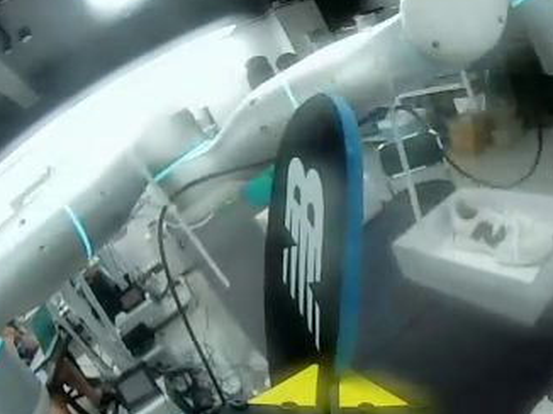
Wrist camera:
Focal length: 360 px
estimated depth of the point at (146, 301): 3.13 metres.
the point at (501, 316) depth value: 0.55 metres.
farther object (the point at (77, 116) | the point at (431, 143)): The point at (77, 116).
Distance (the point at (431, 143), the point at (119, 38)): 4.06 metres.
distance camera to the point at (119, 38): 3.92 metres.
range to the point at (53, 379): 1.46 metres.
